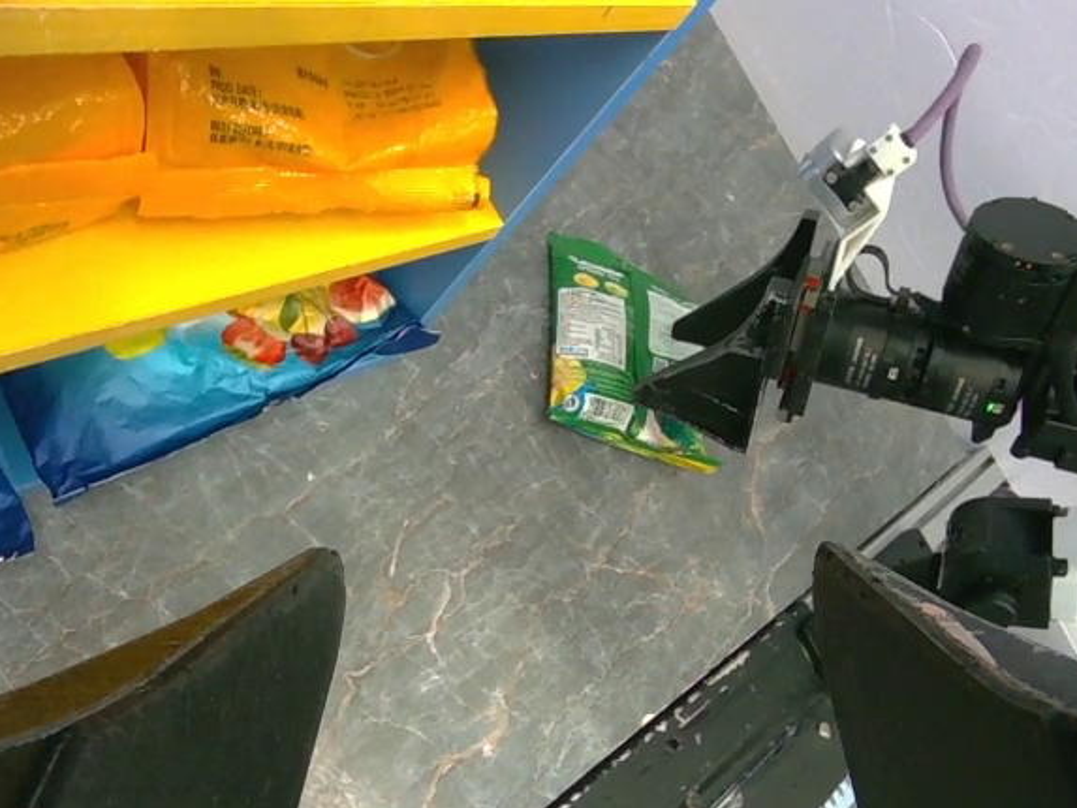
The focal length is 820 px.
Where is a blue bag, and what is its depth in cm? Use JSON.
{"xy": [130, 399], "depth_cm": 34.5}
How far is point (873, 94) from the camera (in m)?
0.82
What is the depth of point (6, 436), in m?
0.33
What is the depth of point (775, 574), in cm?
59.8
